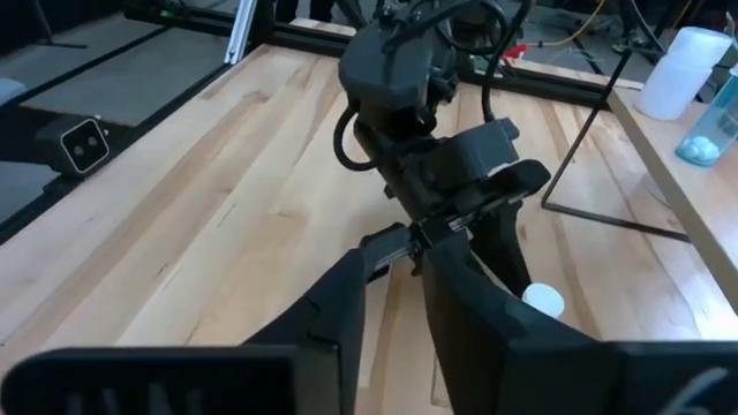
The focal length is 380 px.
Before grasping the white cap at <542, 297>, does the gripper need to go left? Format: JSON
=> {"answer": false}
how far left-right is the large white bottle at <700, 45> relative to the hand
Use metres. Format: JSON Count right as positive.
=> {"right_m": 0.223}
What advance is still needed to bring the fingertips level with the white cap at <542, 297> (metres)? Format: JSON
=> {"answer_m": 0.122}
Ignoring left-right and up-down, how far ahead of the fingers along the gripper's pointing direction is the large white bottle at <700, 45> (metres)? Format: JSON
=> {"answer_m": 0.188}
